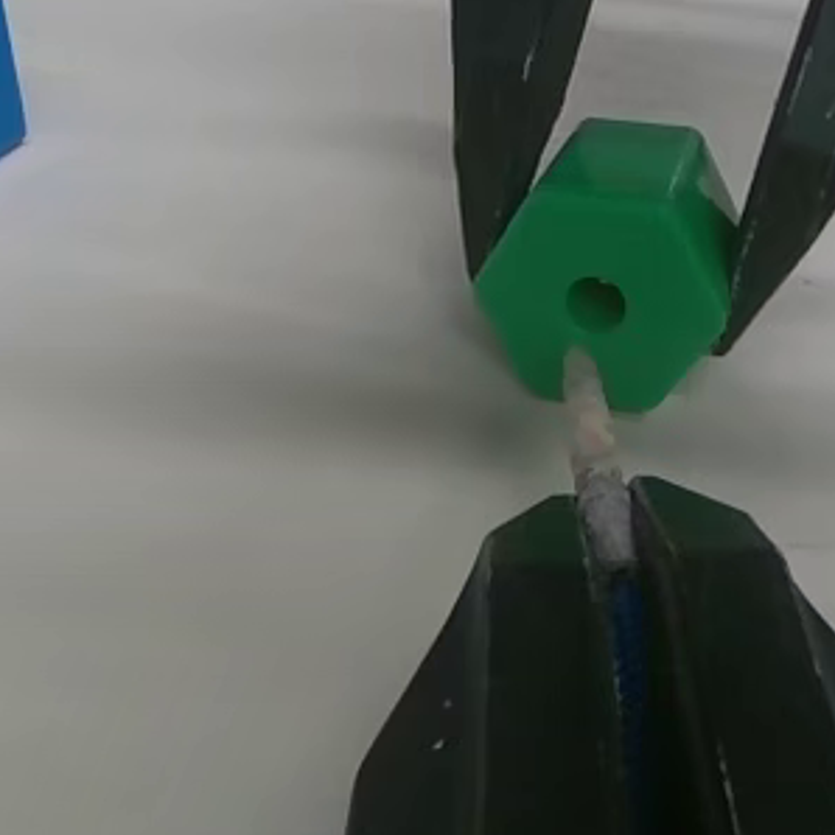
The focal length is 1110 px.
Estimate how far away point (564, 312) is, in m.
0.14
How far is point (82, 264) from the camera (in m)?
0.17
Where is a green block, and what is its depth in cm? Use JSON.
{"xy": [603, 273], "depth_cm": 13.2}
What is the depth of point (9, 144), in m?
0.19
